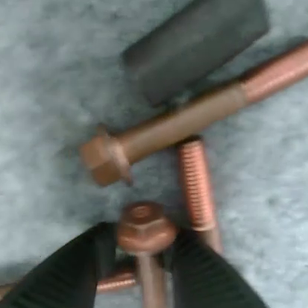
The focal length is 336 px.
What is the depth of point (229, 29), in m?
0.08
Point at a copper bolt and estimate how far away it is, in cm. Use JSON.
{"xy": [151, 294], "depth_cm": 11.8}
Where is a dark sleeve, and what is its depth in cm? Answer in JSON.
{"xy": [196, 41], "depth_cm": 8.1}
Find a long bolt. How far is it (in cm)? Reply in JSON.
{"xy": [196, 118], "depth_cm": 9.4}
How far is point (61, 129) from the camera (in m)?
0.10
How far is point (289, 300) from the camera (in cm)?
13.6
